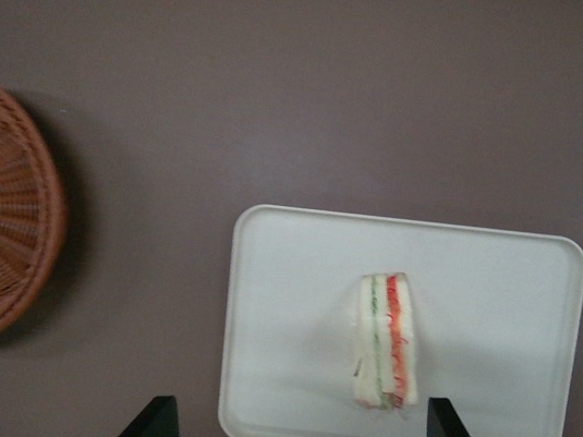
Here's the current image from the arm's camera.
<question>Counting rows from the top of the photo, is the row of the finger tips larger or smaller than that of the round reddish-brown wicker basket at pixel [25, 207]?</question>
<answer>larger</answer>
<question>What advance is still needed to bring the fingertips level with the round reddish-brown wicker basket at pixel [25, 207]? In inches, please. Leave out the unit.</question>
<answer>12.0</answer>
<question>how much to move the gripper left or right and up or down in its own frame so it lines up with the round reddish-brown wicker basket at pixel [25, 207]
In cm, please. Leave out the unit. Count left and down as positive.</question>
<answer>+32.1, -6.7</answer>
